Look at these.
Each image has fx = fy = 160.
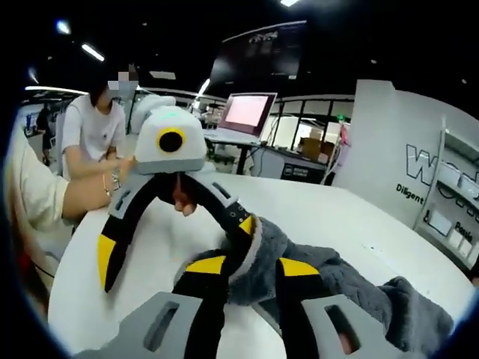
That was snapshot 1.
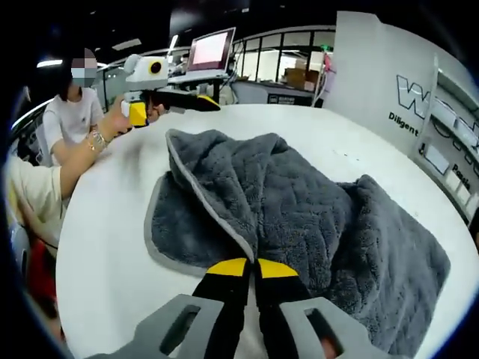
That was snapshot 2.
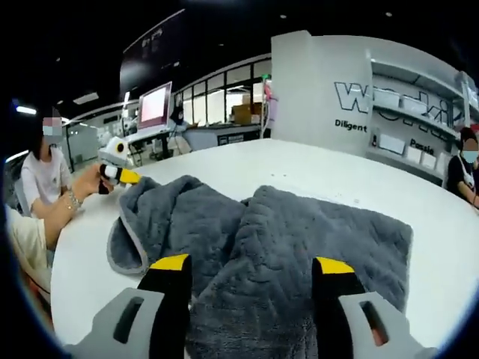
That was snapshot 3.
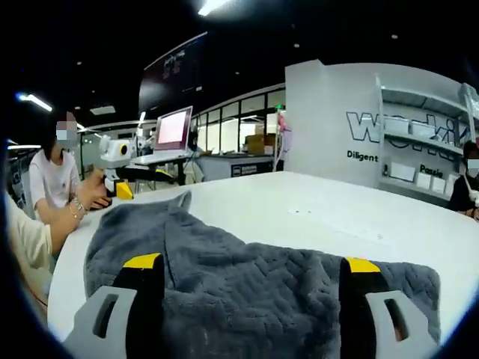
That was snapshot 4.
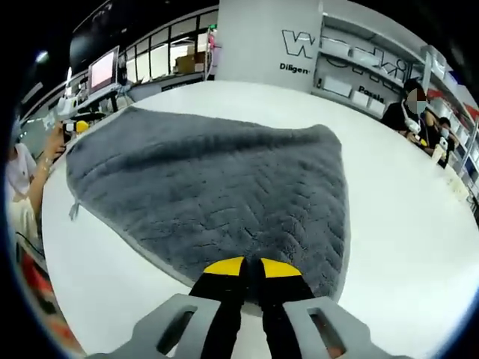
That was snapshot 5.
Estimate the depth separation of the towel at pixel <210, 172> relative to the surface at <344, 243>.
6.5 cm

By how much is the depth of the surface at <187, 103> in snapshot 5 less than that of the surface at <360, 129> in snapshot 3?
137.5 cm

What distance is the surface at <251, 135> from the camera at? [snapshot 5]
23.5 cm

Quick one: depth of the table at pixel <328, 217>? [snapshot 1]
42.5 cm

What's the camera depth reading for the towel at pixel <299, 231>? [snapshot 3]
17.7 cm

